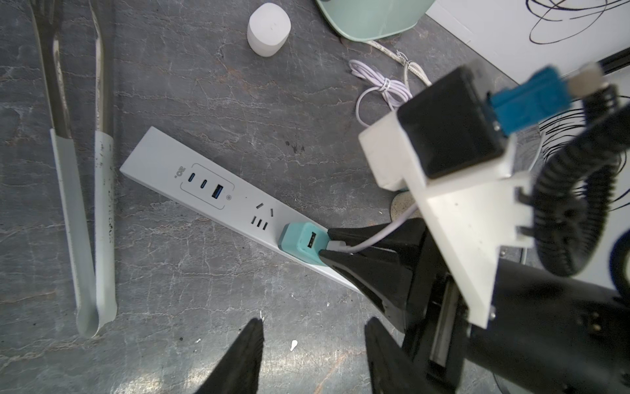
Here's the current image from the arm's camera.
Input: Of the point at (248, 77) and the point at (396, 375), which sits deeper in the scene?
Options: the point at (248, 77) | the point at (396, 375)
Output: the point at (248, 77)
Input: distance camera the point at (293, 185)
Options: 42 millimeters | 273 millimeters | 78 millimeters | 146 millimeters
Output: 273 millimeters
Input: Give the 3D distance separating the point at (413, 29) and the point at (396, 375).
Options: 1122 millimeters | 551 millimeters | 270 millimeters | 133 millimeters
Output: 551 millimeters
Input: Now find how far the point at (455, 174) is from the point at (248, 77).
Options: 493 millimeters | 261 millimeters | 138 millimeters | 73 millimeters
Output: 261 millimeters
